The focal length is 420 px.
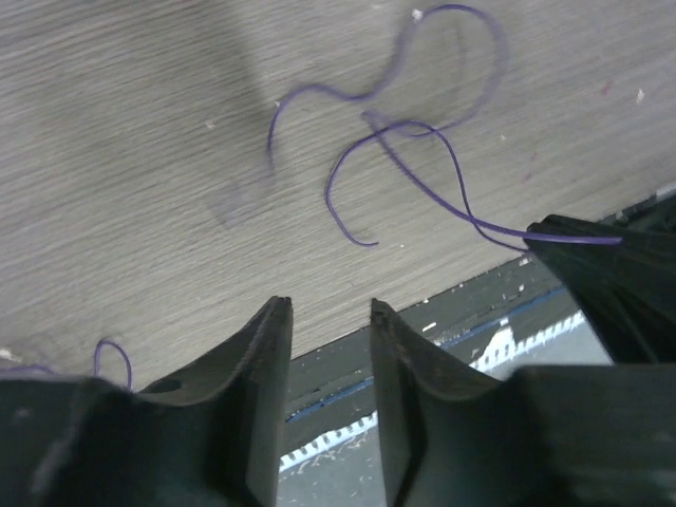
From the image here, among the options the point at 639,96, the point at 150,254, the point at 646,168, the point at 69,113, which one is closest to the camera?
the point at 69,113

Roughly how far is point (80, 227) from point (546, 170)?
0.29 m

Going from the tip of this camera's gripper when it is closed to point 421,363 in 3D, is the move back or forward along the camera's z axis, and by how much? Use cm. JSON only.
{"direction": "back", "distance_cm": 6.3}

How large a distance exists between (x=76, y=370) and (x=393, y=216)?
0.21 m

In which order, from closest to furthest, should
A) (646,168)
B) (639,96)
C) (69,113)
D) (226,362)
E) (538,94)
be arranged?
1. (226,362)
2. (69,113)
3. (538,94)
4. (639,96)
5. (646,168)

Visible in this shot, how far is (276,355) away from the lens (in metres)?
0.11

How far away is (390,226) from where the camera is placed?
0.27 m

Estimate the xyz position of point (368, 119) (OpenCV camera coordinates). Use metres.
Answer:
(0.015, -0.073, 0.221)

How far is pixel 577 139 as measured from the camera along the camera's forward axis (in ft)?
0.92

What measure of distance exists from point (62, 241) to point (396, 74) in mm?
186

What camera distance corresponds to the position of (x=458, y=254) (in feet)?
0.99

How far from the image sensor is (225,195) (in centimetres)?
21.6

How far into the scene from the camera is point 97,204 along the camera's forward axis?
196 millimetres

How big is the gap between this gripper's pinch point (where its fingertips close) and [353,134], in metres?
0.11

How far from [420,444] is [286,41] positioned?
0.589 ft

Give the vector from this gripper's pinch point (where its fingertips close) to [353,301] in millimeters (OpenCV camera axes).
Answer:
(13, 14, 140)

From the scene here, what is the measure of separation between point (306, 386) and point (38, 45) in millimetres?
259

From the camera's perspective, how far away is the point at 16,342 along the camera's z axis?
21.8 cm

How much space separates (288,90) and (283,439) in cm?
27.4

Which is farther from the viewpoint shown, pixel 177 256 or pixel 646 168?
pixel 646 168

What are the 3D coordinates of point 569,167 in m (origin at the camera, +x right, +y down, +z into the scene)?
(0.165, -0.063, 0.294)

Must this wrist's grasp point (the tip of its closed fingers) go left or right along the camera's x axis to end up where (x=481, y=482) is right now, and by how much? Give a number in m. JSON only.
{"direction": "right", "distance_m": 0.020}

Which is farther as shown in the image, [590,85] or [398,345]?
[590,85]

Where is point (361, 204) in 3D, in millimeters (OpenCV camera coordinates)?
(14, -31, 249)

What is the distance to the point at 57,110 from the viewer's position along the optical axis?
0.560 ft

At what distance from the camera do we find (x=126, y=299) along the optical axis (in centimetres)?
22.8
